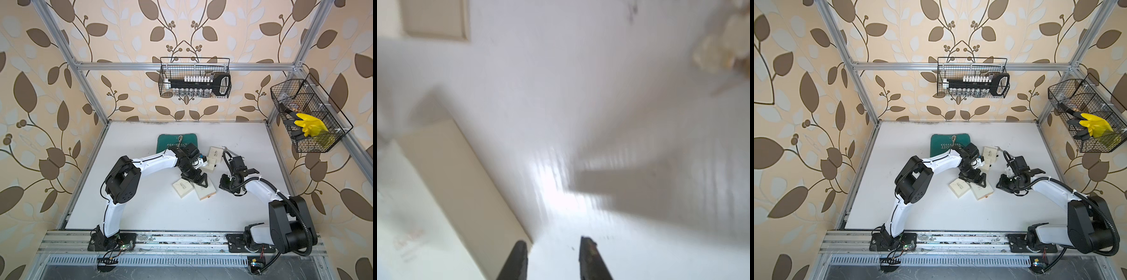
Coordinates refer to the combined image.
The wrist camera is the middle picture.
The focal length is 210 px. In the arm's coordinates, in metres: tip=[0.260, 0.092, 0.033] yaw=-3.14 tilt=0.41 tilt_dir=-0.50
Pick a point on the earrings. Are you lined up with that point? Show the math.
Earrings: pixel (743, 30)
Spot straight below the gripper: (564, 219)
Offset right in the picture ≈ 0.060 m
Offset up in the picture ≈ 0.087 m
Picture right, in the arm's axes = (cos(yaw), sin(yaw)) = (cos(-3.14), sin(-3.14)) = (-1.000, -0.002)
Picture up, in the arm's axes = (-sin(yaw), cos(yaw)) = (0.002, -1.000)
Move = offset right × picture right + offset up × picture up = 0.060 × (-1.000, -0.002) + 0.087 × (0.002, -1.000) = (-0.060, -0.087) m
New position = tip + move = (0.260, 0.092) + (-0.060, -0.087) = (0.200, 0.005) m
Distance to move = √((-0.060)² + (-0.087)²) = 0.106 m
Lined up (within 0.02 m)? 0.106 ≥ 0.02, so no
